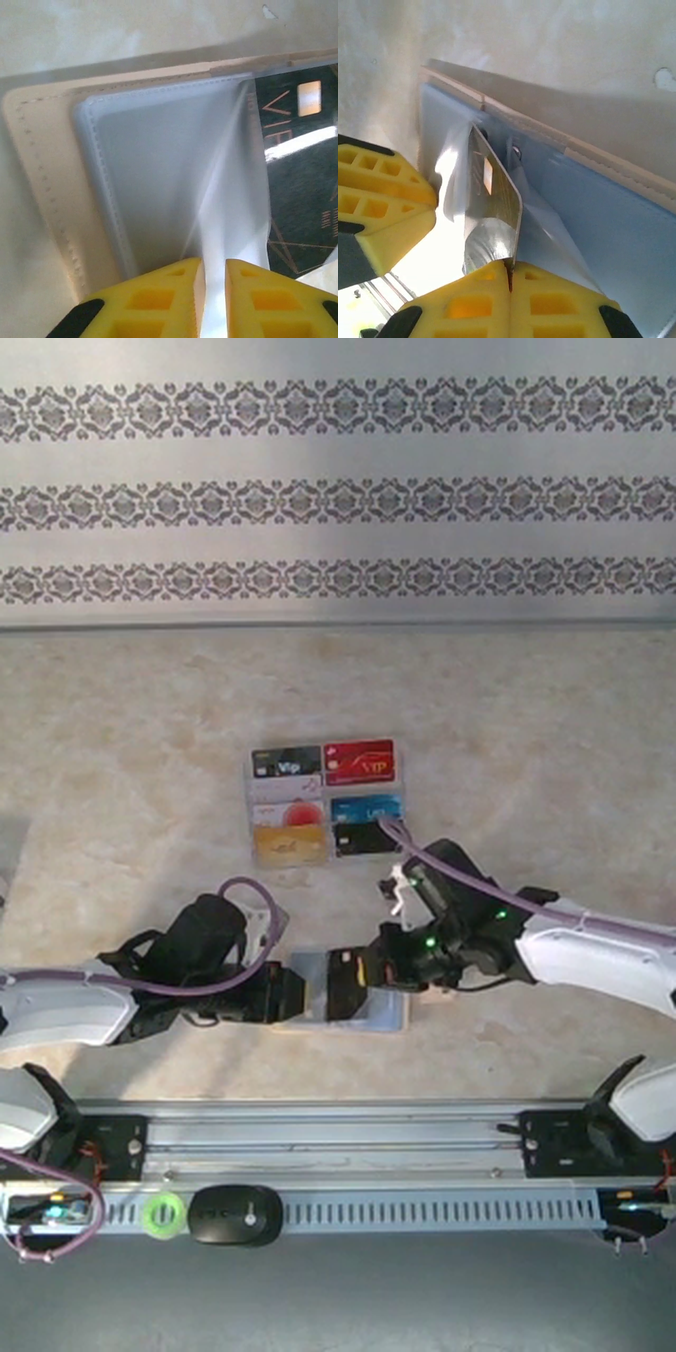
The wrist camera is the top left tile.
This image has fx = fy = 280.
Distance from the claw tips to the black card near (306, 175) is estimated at 5cm.
